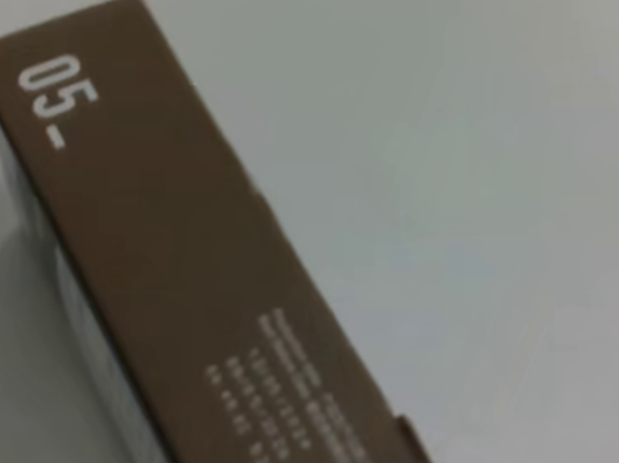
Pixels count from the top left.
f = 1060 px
What depth does the camera see the spot at pixel <489, 263> at? Round it. Use a full sentence.
The distance from the camera to the spot at pixel <489, 263> is 10 inches.
Distance from camera to the spot at pixel <20, 308>: does it exceed 4 inches? Write 1 for yes and 0 for no.
1
What is the distance between the camera and the spot at pixel <611, 241>? Round it. Use a full sentence.
The distance between the lens and the spot at pixel <611, 241> is 10 inches.
Please tell me the depth of the spot at pixel <574, 49> as seen from the camera. Round it. Use a full sentence.
In this image, the depth of the spot at pixel <574, 49> is roughly 12 inches.
